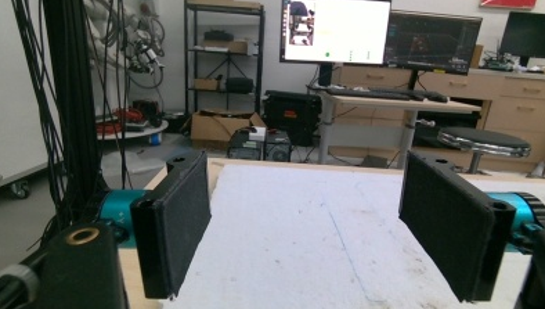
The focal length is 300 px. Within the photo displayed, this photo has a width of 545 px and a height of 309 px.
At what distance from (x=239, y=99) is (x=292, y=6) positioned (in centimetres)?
164.6

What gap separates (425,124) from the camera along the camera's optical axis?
77.73 inches

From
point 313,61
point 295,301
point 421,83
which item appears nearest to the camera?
point 295,301

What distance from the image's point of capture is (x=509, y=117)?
2.524 metres

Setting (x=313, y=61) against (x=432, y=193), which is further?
(x=313, y=61)

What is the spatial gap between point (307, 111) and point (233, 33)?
1.163m

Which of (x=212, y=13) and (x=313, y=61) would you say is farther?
(x=212, y=13)

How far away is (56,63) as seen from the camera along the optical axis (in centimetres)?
98.9

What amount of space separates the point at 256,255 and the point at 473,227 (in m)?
0.196

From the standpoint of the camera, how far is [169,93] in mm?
3197

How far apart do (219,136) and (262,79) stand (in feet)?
2.927

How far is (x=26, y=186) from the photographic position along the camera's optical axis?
167.3cm

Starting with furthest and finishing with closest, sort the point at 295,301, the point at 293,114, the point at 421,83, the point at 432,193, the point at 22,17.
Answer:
the point at 293,114, the point at 421,83, the point at 22,17, the point at 295,301, the point at 432,193

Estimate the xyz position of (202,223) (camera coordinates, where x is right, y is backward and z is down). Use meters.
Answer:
(-0.024, -0.104, 0.024)

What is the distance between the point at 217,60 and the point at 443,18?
2175mm

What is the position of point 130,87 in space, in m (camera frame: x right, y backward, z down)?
(-1.501, -3.193, -0.703)

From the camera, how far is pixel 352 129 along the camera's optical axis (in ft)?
6.439

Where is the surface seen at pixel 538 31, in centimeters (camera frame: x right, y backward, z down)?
(240.7, -266.6, -111.3)

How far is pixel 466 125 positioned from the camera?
2609 mm

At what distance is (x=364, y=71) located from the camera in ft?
8.290

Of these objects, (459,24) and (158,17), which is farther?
(158,17)

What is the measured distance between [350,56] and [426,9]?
5.354ft

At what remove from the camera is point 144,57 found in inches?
104.37
